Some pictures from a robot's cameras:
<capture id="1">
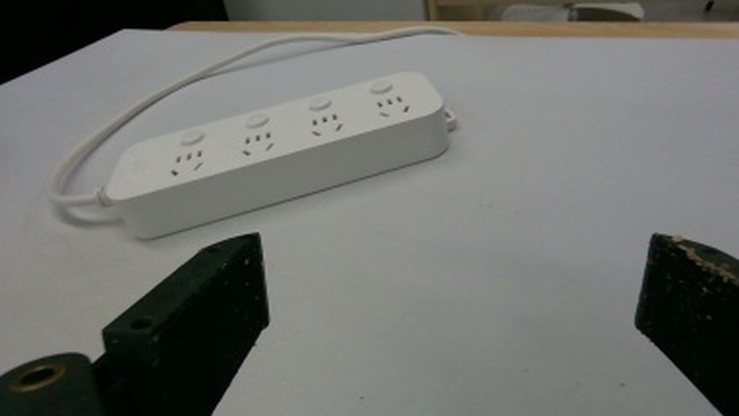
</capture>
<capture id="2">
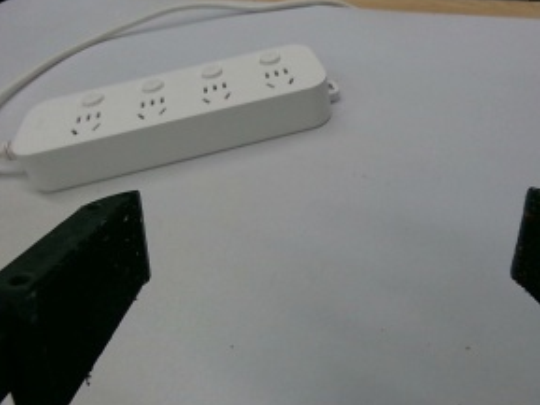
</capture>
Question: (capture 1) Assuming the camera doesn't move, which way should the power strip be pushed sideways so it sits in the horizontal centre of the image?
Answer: right

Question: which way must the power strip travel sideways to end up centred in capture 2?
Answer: right

